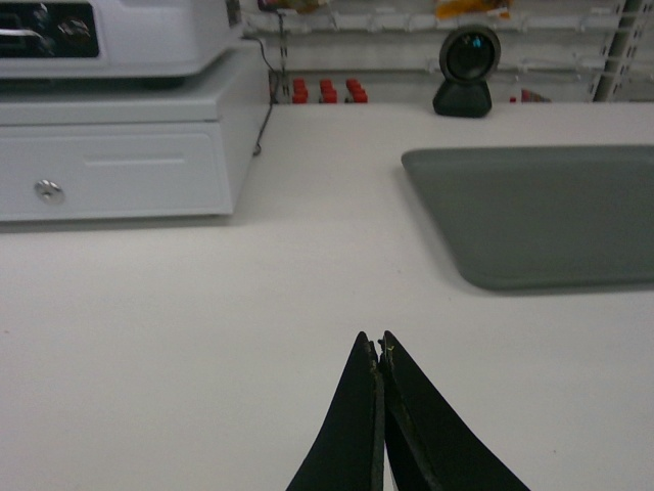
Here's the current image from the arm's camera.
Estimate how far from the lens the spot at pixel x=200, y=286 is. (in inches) 12.1
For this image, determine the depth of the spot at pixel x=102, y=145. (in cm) 32.9
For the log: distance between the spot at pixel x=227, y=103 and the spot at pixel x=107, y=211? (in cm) 14.1
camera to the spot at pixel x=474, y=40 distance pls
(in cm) 65.1
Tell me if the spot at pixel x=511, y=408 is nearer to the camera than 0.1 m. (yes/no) No.
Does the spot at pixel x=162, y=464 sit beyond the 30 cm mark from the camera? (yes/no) No.
